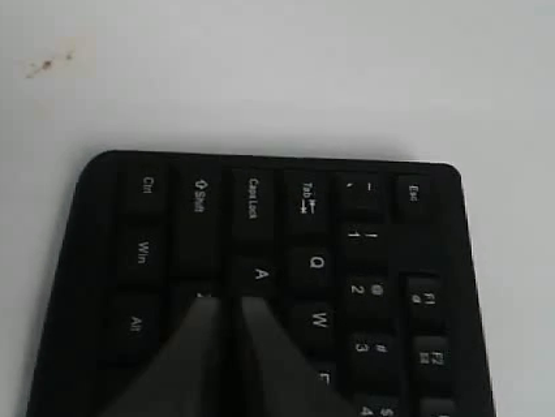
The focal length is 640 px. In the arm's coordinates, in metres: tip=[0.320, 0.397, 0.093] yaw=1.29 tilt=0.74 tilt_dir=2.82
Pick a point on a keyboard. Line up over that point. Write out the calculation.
Keyboard: at (353, 246)
Going straight down, the gripper lands at: (203, 411)
Gap right in the image ≈ 0.048 m
Gap up in the image ≈ 0.052 m
Image right, in the arm's axes = (cos(yaw), sin(yaw)) = (cos(1.29), sin(1.29)) = (0.277, 0.961)
Image up, in the arm's axes = (-sin(yaw), cos(yaw)) = (-0.961, 0.277)
Move = gap right × image right + gap up × image up = 0.048 × (0.277, 0.961) + 0.052 × (-0.961, 0.277) = (-0.037, 0.061) m
Goal = tip + move = (0.320, 0.397) + (-0.037, 0.061) = (0.283, 0.458) m
Distance to move = √((-0.037)² + 0.061²) = 0.071 m
Lined up to begin with (within 0.02 m)? 0.071 ≥ 0.02, so no
